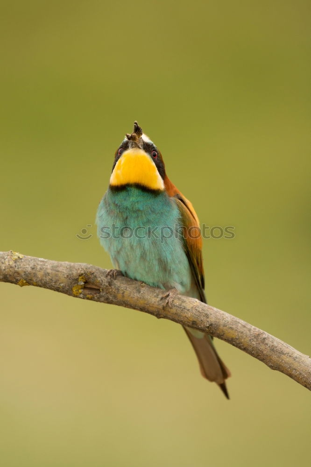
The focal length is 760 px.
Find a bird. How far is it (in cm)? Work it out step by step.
Location: (155, 235)
Edge pixels: (120, 145), (226, 397)
Span in pixels = √((226 − 120)² + (397 − 145)²) = 273 px
Actual span ≈ 18.5 cm
Depth = focal length × actual span / span in pixels = 760 × 18.5 / 273 = 51.5 cm
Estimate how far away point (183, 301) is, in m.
0.47
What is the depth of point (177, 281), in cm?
52.0
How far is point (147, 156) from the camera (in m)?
0.50
